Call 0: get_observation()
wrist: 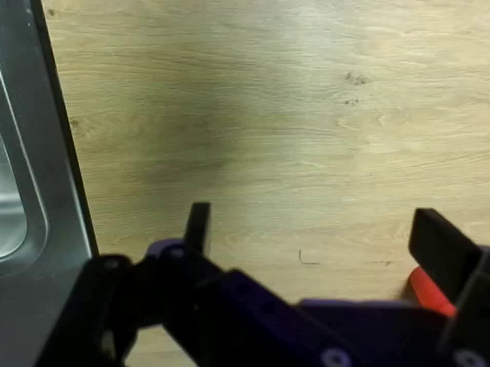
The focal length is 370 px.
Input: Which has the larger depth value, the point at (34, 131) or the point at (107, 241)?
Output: the point at (107, 241)
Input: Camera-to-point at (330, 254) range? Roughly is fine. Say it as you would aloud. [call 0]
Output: fifty-four centimetres
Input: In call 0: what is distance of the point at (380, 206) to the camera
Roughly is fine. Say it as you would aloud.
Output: fifty-one centimetres
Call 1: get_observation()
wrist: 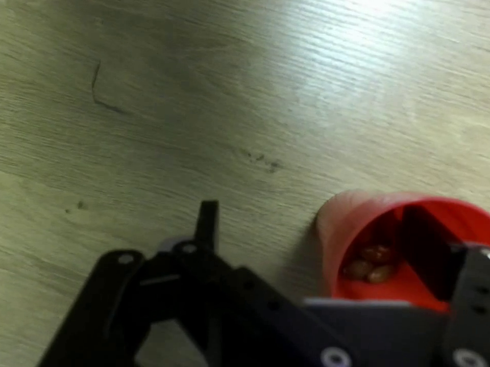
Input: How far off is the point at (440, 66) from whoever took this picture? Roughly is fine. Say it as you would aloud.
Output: twenty-four centimetres
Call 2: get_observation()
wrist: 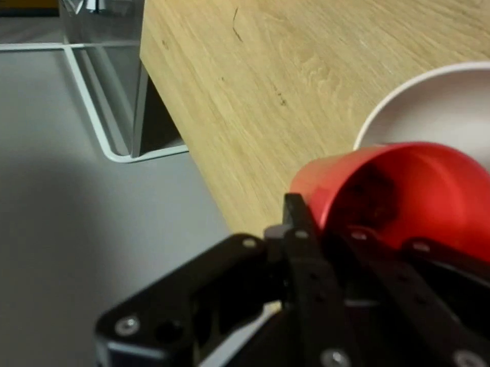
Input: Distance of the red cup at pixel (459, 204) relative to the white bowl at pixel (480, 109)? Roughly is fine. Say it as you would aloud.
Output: eight centimetres
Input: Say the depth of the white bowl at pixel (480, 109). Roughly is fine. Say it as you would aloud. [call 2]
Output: twenty-one centimetres
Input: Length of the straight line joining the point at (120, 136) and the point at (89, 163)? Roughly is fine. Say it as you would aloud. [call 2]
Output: thirteen centimetres
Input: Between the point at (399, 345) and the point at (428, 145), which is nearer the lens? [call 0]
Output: the point at (399, 345)
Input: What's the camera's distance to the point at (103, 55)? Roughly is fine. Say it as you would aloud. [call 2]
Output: one hundred nine centimetres
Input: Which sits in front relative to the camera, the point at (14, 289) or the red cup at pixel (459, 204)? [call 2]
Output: the red cup at pixel (459, 204)
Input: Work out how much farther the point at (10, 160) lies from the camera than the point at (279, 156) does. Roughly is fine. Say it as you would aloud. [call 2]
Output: sixty centimetres
